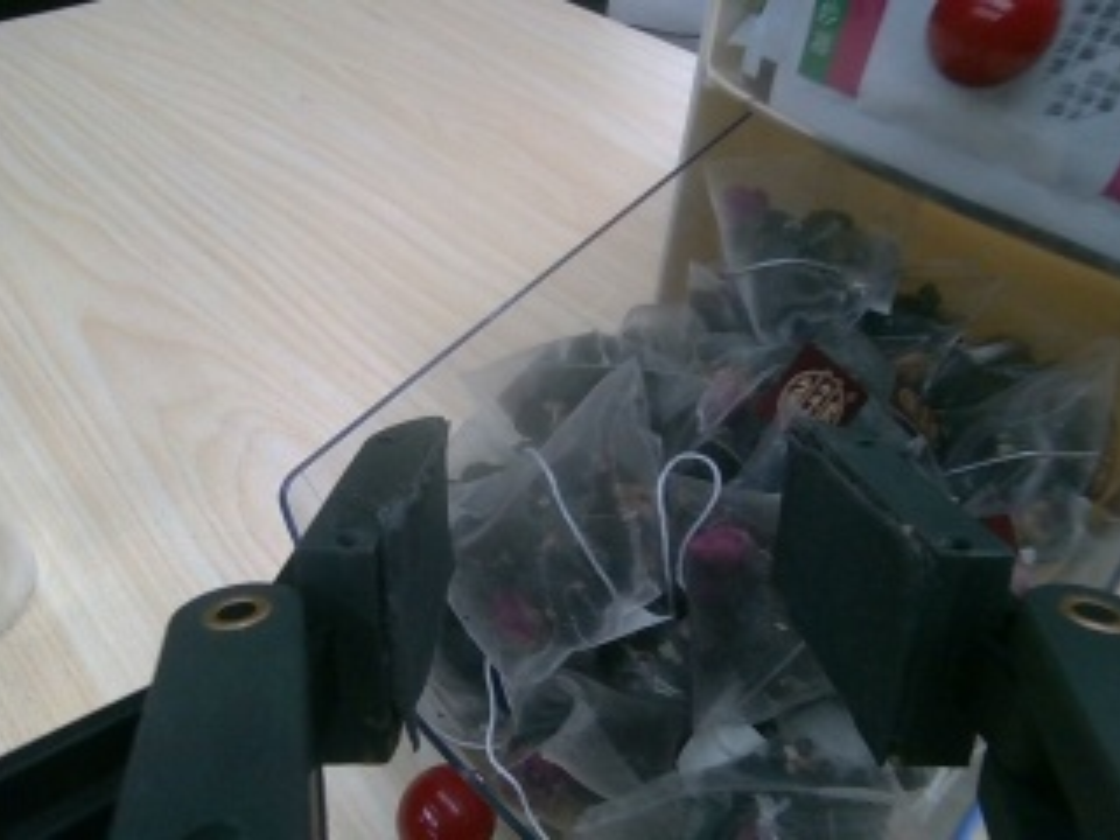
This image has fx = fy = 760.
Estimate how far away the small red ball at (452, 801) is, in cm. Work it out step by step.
True span ≈ 1.4 cm
Edge pixels: (404, 801), (484, 801)
Apparent span = 484 - 404 = 80 px
Depth = focal length · true span / apparent span = 760 · 1.4 / 80 = 13.3 cm
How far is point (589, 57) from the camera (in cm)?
42.1
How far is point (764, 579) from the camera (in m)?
0.139
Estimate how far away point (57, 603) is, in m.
0.192
